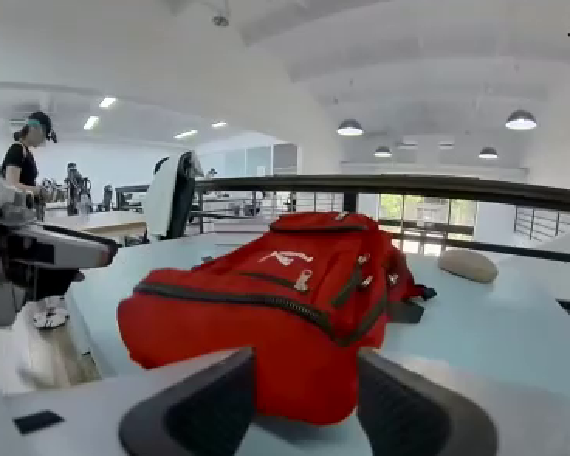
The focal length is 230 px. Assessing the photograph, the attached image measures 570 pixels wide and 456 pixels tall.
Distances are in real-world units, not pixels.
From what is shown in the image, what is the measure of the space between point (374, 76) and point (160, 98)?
4.112 metres

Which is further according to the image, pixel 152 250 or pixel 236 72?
pixel 236 72

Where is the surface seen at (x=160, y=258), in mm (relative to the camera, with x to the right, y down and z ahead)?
(-394, 93, 693)

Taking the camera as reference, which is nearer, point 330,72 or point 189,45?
point 189,45

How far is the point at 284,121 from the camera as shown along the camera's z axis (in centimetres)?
523.5

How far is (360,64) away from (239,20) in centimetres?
242.3

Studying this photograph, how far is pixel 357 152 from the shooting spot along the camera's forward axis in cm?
752.5

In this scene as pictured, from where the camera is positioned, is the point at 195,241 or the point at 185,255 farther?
the point at 195,241

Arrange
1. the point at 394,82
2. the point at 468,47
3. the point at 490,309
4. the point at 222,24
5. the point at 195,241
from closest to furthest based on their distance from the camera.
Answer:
the point at 490,309
the point at 195,241
the point at 222,24
the point at 468,47
the point at 394,82

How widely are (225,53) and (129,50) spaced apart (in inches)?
64.91

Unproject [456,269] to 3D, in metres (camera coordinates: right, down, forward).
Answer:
(0.443, 0.106, 0.512)

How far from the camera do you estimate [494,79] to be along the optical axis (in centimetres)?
308.2

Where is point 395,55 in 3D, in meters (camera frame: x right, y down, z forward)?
(1.982, -3.222, 3.484)

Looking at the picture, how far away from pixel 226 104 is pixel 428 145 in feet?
17.208

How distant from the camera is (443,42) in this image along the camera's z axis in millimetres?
2801

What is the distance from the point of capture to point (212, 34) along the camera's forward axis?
3.169 m

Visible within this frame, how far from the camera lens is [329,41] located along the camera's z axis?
3.531 meters

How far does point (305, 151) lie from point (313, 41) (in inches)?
115.07

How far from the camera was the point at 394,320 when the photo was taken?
0.352 metres

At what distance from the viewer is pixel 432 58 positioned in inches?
127.70

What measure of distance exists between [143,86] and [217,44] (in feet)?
4.871

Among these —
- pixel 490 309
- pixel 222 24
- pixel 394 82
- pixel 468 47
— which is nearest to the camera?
pixel 490 309

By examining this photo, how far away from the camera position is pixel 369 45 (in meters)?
3.437
